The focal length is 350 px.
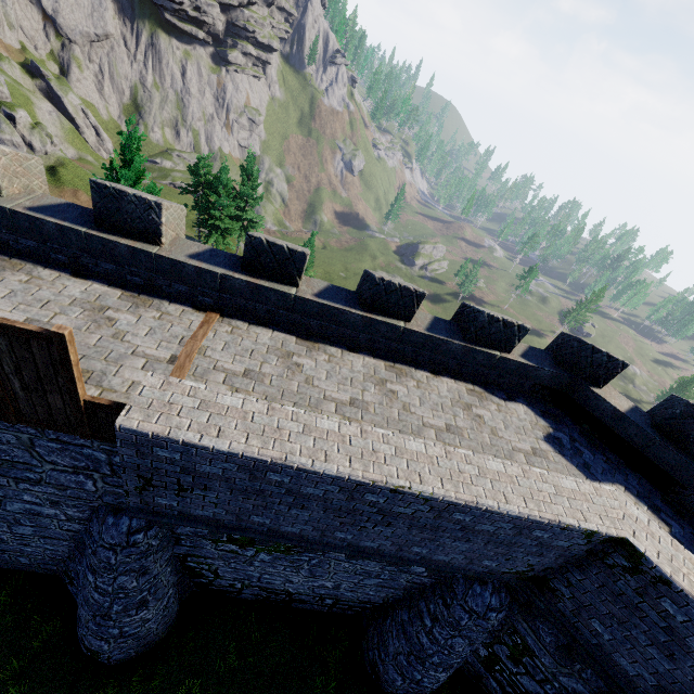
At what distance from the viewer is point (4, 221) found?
22.5 ft

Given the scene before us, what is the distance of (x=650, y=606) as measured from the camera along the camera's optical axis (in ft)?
19.3

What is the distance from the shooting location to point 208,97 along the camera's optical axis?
7062 centimetres

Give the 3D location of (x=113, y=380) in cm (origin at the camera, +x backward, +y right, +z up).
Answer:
(-594, -400, -57)

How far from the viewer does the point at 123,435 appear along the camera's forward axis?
14.9 ft

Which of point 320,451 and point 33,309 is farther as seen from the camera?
point 33,309

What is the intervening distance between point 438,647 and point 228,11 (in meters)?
96.3

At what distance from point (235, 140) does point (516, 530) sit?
88682 mm

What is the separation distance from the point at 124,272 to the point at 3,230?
7.45 ft

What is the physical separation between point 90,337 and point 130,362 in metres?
0.93

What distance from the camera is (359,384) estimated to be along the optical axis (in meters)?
7.89

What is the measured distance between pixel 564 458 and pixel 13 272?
41.7ft

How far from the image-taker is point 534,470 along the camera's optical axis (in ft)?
20.6

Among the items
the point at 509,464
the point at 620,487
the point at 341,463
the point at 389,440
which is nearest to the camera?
the point at 341,463

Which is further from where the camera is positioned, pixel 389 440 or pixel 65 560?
pixel 65 560

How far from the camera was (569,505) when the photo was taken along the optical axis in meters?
5.94

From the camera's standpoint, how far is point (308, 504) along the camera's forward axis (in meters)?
5.56

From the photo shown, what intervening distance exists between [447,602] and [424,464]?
552 centimetres

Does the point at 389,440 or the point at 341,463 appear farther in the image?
the point at 389,440

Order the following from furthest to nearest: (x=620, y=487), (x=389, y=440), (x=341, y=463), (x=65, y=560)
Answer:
(x=65, y=560) > (x=620, y=487) > (x=389, y=440) > (x=341, y=463)

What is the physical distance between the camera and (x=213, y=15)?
212ft

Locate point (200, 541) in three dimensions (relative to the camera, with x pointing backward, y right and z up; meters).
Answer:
(-7.99, -3.38, -4.48)

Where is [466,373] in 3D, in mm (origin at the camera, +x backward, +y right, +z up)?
(-9312, 3216, -713)
